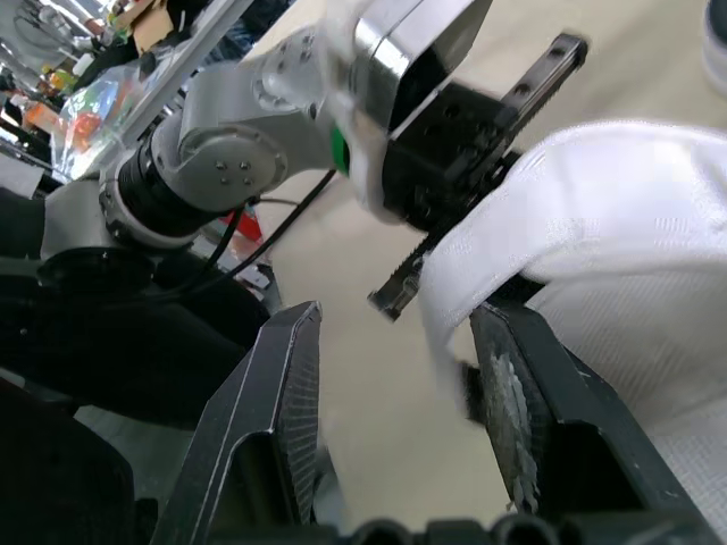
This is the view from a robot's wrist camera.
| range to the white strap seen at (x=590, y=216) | 85 mm. |
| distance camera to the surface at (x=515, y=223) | 90 mm. |
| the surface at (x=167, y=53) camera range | 1187 mm. |
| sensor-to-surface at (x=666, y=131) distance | 85 mm. |
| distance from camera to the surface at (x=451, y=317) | 94 mm. |
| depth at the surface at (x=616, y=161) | 86 mm. |
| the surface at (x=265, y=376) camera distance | 69 mm. |
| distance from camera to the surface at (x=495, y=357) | 79 mm. |
